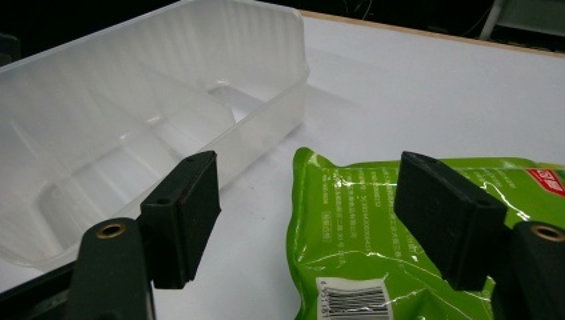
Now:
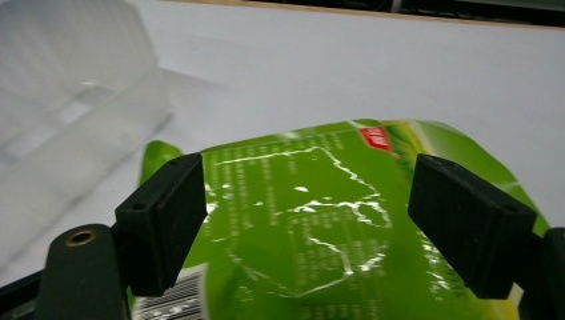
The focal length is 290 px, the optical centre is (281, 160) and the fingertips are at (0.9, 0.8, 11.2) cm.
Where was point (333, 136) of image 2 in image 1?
[499, 172]
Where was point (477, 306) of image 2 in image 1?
out of view
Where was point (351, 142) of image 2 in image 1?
[522, 181]
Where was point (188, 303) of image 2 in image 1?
[378, 306]
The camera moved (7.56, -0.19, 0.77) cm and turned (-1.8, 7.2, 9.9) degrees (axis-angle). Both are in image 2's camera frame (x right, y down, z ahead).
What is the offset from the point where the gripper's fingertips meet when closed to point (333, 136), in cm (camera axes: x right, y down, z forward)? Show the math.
Same point in image 1: (499, 172)
Lens distortion: small
Without the rotation = (499, 172) rotated by (1.8, -7.2, -9.9) degrees = (445, 131)
Shift in x = 445 - 333 = 112 px
Pixels from centre = 445 - 281 = 164 px
Depth = (focal length * move right - pixels from centre * move ahead) / shift = (290 * 7.56 - 164 * 0.77) / 112 = (2192.4 - 126.28) / 112 = 2066.12 / 112 = 18.4 cm
Right of the camera = (x - centre x) * depth / focal length = (333 - 281) * 18.4 / 290 = 3.3 cm
Down from the camera = (y - centre y) * depth / focal length = (136 - 160) * 18.4 / 290 = -1.5 cm
Offset = (right, down, depth) - fingertips = (3.3, -1.5, 18.4) - (0.9, 0.8, 11.2) = (2.4, -2.3, 7.2) cm
Between the fingers? no
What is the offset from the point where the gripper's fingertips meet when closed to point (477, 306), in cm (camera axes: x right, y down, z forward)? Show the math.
Same point in image 1: out of view, so can't triangulate
Depth ≈ 11.8 cm
Right of the camera = (x - centre x) * depth / focal length = (477 - 281) * 11.8 / 290 = 8.0 cm
Down from the camera = (y - centre y) * depth / focal length = (306 - 160) * 11.8 / 290 = 5.9 cm
Offset = (right, down, depth) - fingertips = (8.0, 5.9, 11.8) - (0.9, 0.8, 11.2) = (7.1, 5.1, 0.6) cm
Between the fingers? no
